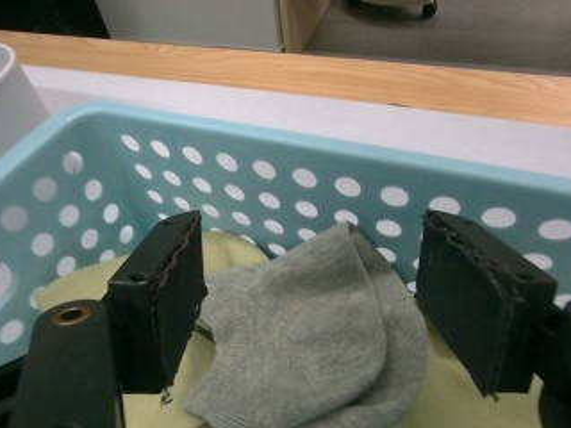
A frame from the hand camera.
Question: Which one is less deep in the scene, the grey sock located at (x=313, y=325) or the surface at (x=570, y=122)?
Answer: The grey sock located at (x=313, y=325).

